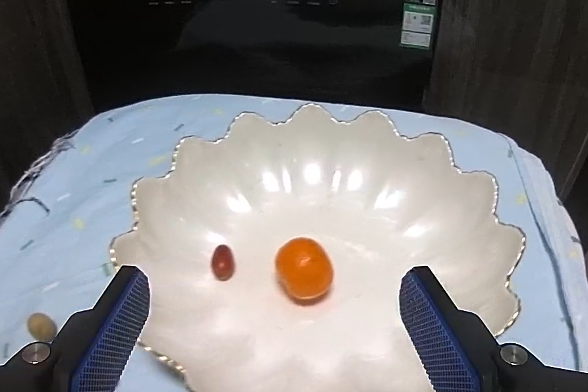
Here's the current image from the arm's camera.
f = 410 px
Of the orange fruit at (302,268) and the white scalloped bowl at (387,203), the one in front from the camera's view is the orange fruit.
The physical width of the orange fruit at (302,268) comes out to 37 millimetres.
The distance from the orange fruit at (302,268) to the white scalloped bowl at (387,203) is 118 millimetres.
